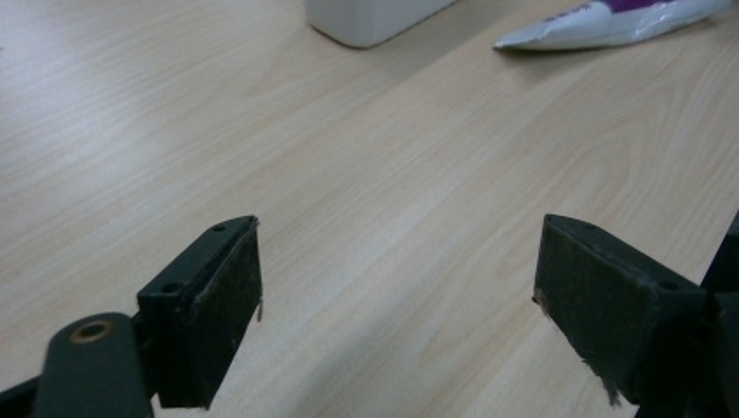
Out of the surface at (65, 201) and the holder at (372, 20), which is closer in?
surface at (65, 201)
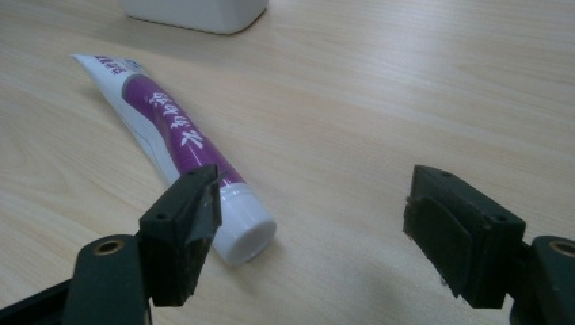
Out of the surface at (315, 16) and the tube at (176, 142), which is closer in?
tube at (176, 142)
